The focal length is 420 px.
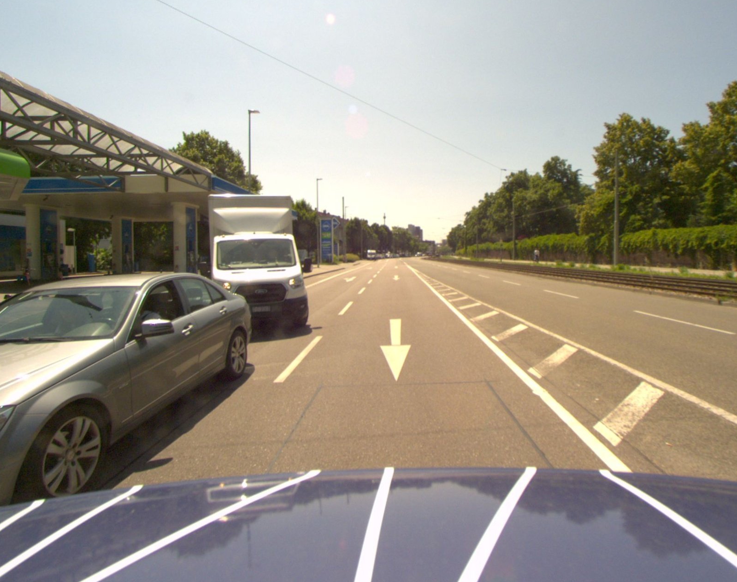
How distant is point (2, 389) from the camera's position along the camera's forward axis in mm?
2960

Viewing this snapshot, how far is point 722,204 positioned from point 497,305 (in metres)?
27.0

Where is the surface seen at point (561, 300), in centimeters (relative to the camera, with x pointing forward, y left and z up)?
(1367, -647, -29)

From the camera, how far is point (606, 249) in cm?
3951

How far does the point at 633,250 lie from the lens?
35.3 m

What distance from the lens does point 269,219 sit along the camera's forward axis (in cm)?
1091

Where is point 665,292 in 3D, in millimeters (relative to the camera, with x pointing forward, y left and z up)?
(15668, -11524, -48)

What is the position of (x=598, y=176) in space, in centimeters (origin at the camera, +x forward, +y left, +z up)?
(4277, -2479, 1226)

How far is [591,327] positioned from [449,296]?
7140mm

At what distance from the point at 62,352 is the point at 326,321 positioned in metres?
6.90

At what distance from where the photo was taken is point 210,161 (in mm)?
48995

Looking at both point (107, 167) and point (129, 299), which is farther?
point (107, 167)

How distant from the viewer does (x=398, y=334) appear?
884 cm

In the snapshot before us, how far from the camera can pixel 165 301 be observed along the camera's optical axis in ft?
14.6

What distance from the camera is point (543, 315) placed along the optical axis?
1043cm

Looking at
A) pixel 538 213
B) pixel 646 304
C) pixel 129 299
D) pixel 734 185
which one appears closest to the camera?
pixel 129 299

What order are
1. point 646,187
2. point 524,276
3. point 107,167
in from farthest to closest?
point 646,187, point 524,276, point 107,167

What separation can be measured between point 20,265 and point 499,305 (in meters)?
34.9

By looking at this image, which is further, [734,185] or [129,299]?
[734,185]

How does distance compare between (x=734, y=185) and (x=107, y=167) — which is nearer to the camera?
(x=107, y=167)

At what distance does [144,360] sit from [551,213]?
67.8 meters

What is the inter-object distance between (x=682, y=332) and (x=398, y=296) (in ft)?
31.8

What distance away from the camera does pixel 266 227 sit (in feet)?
35.4
